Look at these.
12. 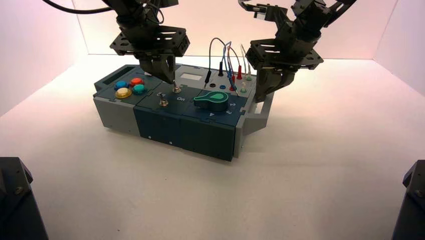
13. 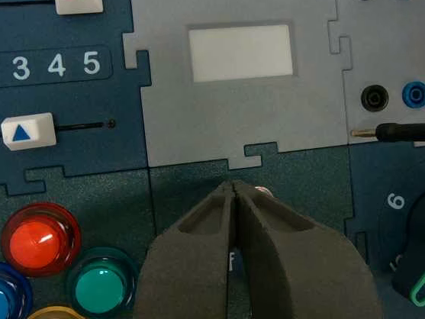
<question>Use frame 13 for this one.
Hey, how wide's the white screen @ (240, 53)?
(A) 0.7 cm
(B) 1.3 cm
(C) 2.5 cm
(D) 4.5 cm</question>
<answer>(C)</answer>
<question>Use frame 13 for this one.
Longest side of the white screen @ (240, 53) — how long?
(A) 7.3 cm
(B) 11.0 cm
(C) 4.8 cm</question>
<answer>(C)</answer>
